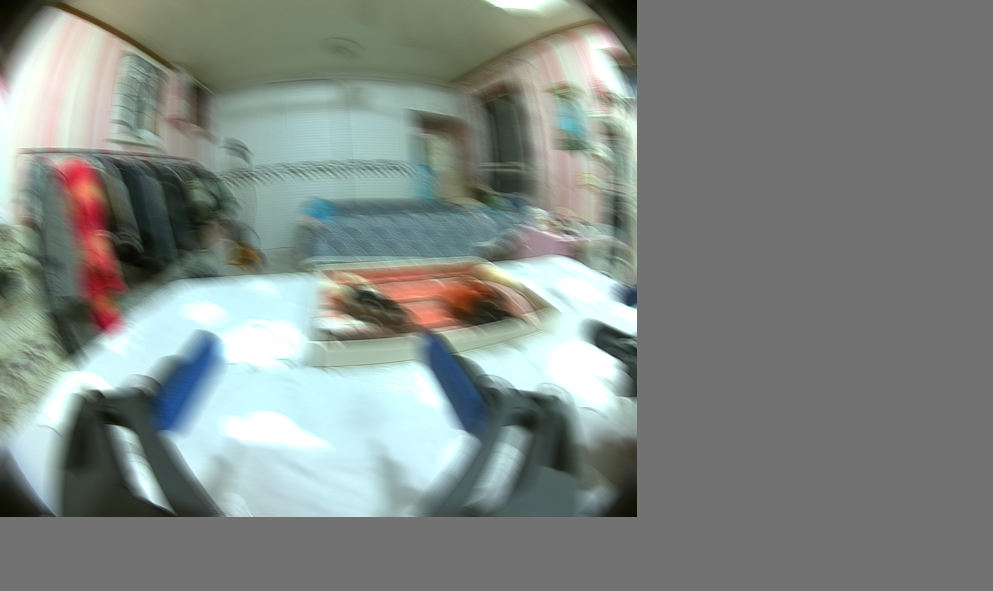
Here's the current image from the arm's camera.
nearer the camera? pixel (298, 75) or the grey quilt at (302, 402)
The grey quilt at (302, 402)
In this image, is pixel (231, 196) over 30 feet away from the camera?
No
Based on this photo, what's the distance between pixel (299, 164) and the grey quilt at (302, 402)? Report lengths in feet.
Approx. 11.3 feet
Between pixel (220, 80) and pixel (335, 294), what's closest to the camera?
Pixel (335, 294)
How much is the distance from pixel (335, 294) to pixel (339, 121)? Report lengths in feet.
Approx. 11.1 feet
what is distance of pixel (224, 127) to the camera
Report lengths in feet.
Approx. 10.1 feet
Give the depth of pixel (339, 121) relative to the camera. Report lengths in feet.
Approx. 10.1 feet
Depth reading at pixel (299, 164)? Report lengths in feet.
Approx. 10.8 feet
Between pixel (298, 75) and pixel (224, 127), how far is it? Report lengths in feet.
Approx. 4.4 feet
